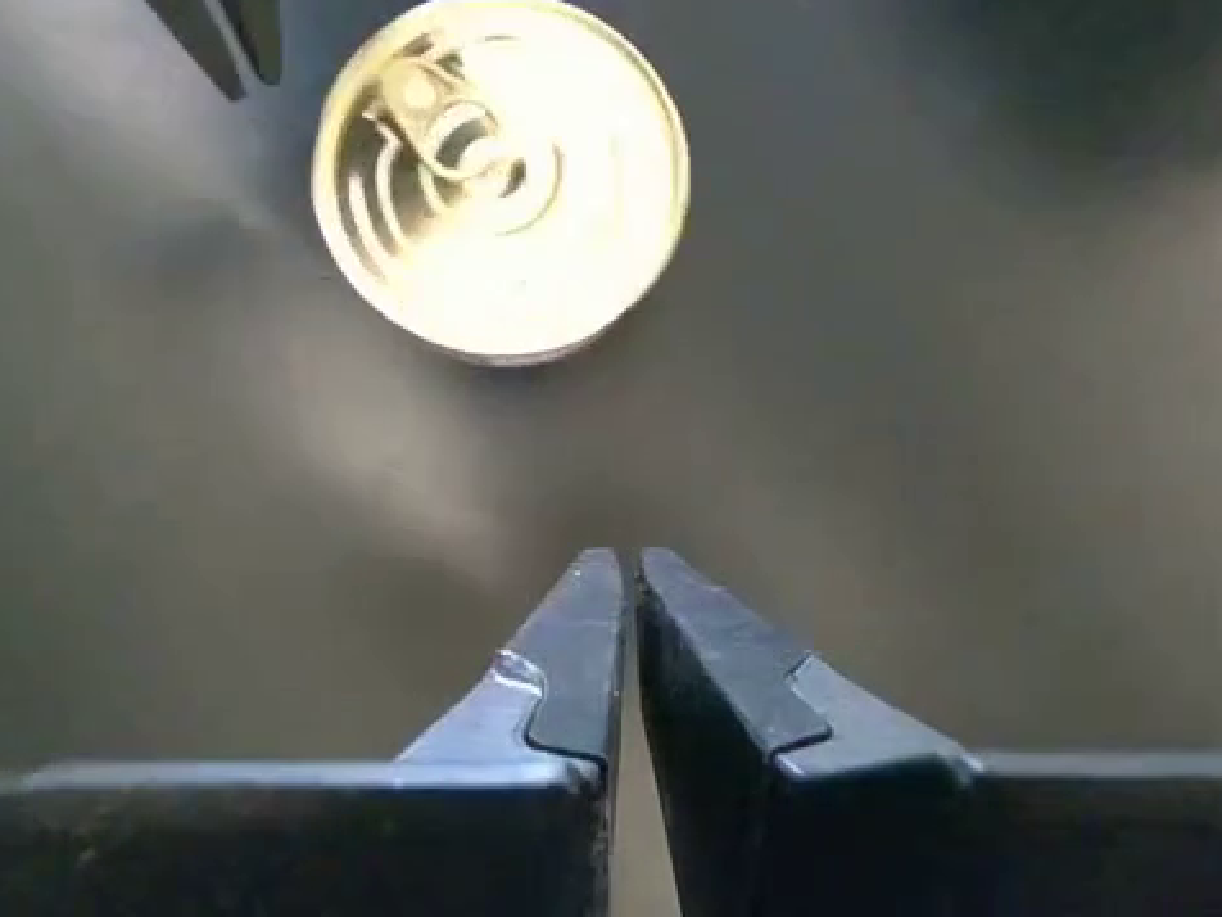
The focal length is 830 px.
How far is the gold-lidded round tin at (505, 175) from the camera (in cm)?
20.5
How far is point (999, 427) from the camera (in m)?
0.241
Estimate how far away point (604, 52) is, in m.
0.203
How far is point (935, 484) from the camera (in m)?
0.240
